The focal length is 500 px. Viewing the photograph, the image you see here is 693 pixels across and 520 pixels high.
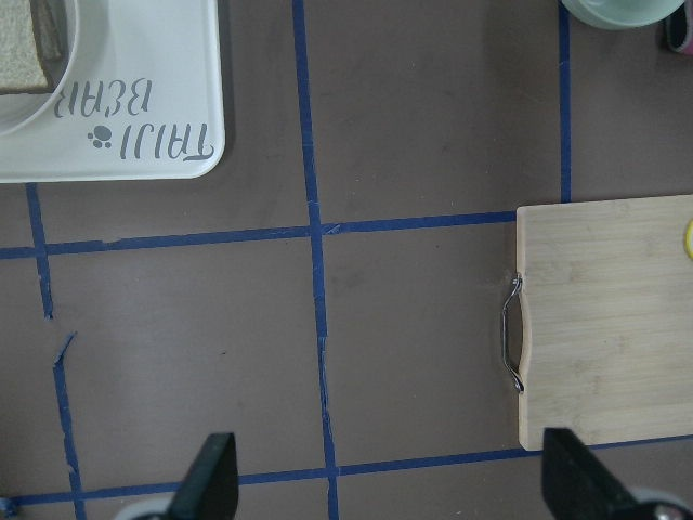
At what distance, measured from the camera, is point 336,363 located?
1.569ft

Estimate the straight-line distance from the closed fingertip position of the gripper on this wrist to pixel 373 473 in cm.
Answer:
37.0

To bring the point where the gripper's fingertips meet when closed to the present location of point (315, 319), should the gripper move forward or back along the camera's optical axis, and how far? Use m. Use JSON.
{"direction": "forward", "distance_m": 0.311}

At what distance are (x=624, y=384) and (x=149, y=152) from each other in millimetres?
491

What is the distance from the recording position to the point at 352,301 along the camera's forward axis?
0.47 m

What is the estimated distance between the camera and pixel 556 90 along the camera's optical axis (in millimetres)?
457

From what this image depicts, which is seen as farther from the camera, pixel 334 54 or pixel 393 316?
pixel 393 316

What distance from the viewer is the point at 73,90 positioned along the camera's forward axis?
0.43 m

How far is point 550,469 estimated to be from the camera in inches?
5.51

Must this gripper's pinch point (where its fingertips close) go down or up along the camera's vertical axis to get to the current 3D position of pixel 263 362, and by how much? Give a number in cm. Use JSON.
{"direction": "down", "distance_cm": 3.8}

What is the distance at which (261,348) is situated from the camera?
47.2 centimetres

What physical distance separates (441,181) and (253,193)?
0.17m

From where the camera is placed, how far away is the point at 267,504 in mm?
493

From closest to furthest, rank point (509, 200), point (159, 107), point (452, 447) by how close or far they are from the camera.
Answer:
point (159, 107) < point (509, 200) < point (452, 447)

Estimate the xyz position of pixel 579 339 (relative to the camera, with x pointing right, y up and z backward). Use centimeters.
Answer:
(21.8, -7.5, -47.6)

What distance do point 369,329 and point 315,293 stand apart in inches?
2.45

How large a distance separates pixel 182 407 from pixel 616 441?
0.42 metres

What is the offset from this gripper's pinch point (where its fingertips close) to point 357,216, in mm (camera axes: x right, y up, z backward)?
(-3, 98, -300)

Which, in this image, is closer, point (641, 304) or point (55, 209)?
point (55, 209)

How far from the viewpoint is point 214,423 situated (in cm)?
47.8

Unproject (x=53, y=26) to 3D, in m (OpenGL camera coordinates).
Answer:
(-0.244, 0.193, -0.414)

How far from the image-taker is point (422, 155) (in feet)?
1.50

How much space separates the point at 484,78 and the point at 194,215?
0.29 metres

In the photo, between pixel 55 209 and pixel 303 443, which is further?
pixel 303 443

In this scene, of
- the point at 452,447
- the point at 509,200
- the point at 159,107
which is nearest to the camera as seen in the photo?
the point at 159,107

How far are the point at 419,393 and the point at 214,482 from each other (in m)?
0.39

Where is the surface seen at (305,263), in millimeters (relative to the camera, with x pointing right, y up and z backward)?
(-39, -3, -463)
